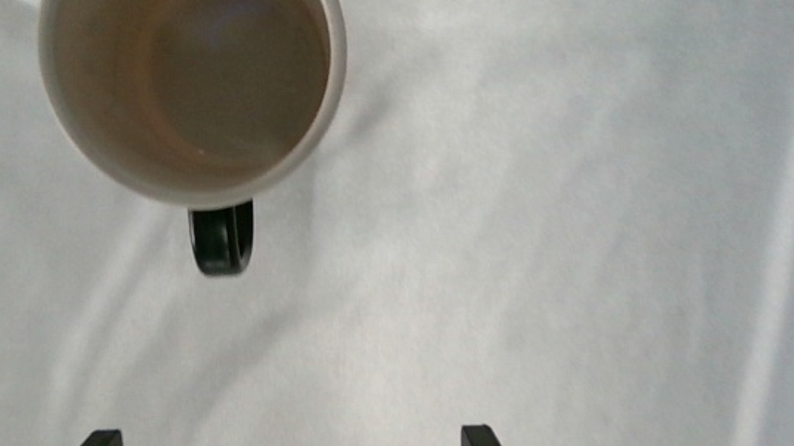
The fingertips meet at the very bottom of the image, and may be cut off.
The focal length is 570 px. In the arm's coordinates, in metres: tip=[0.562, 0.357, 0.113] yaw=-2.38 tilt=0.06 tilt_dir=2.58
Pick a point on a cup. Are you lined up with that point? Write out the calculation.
Cup: at (191, 28)
Going straight down, the gripper lands at: (303, 311)
Offset right in the picture ~ -0.043 m
Offset up in the picture ~ 0.128 m
Picture right, in the arm's axes = (cos(yaw), sin(yaw)) = (cos(-2.38), sin(-2.38)) = (-0.724, -0.690)
Picture up, in the arm's axes = (-sin(yaw), cos(yaw)) = (0.690, -0.724)
Move = offset right * picture right + offset up * picture up = -0.043 * (-0.724, -0.690) + 0.128 * (0.690, -0.724) = (0.119, -0.063) m
New position = tip + move = (0.562, 0.357) + (0.119, -0.063) = (0.681, 0.294) m
Distance to move = sqrt(0.119**2 + (-0.063)**2) = 0.135 m
Lined up (within 0.02 m)? 0.135 >= 0.02, so no
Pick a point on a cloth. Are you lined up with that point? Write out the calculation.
Cloth: at (533, 238)
Going straight down, the gripper lands at: (303, 311)
Offset right in the picture ~ 0.110 m
Offset up in the picture ~ 0.034 m
Picture right, in the arm's axes = (cos(yaw), sin(yaw)) = (cos(-2.38), sin(-2.38)) = (-0.724, -0.690)
Picture up, in the arm's axes = (-sin(yaw), cos(yaw)) = (0.690, -0.724)
Move = offset right * picture right + offset up * picture up = 0.110 * (-0.724, -0.690) + 0.034 * (0.690, -0.724) = (-0.056, -0.101) m
New position = tip + move = (0.562, 0.357) + (-0.056, -0.101) = (0.506, 0.256) m
Distance to move = sqrt((-0.056)**2 + (-0.101)**2) = 0.115 m
Lined up (within 0.02 m)? 0.115 >= 0.02, so no
